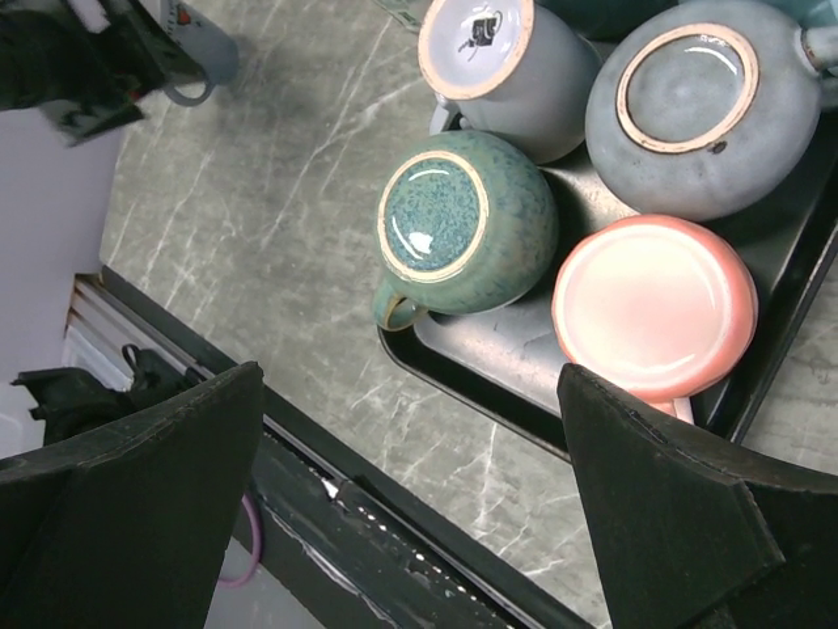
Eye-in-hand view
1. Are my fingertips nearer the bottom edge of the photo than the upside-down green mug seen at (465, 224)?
yes
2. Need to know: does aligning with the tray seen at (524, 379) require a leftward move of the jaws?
no
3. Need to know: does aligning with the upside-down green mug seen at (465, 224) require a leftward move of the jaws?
no
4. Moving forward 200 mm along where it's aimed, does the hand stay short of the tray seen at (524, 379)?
no
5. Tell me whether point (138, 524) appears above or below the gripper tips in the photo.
below
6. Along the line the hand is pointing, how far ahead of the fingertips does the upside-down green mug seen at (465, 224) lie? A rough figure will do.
13 cm
